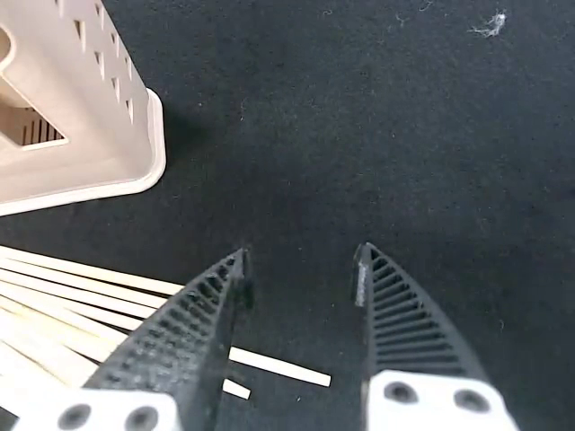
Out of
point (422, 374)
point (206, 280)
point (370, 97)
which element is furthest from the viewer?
point (370, 97)

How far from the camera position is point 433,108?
23.7 centimetres

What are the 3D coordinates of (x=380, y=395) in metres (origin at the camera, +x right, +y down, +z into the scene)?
(0.019, 0.036, 0.080)

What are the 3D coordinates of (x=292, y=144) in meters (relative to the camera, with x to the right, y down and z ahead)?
(0.006, -0.038, 0.235)

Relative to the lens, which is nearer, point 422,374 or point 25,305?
point 422,374

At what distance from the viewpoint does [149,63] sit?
0.867 ft

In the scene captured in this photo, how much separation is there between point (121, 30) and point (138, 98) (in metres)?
0.095

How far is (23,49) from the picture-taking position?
13.3 centimetres

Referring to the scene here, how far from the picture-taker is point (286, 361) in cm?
19.4

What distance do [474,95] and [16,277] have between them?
272 millimetres

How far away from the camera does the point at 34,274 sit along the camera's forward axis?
0.216 m

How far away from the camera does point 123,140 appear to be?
0.196 m

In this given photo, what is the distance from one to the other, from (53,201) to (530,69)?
28.5cm

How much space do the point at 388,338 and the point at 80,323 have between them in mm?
166

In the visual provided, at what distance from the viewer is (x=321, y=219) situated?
0.218m

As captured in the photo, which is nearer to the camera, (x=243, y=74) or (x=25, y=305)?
(x=25, y=305)

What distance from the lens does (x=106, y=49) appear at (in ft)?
0.582

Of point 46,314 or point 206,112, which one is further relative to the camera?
point 206,112

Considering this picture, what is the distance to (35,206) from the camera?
22.9 cm

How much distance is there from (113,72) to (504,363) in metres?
0.220

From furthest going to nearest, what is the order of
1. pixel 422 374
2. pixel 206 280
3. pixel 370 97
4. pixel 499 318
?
pixel 370 97
pixel 499 318
pixel 206 280
pixel 422 374

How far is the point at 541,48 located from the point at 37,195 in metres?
0.303

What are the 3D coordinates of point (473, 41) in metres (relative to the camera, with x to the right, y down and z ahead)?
(0.118, -0.103, 0.251)
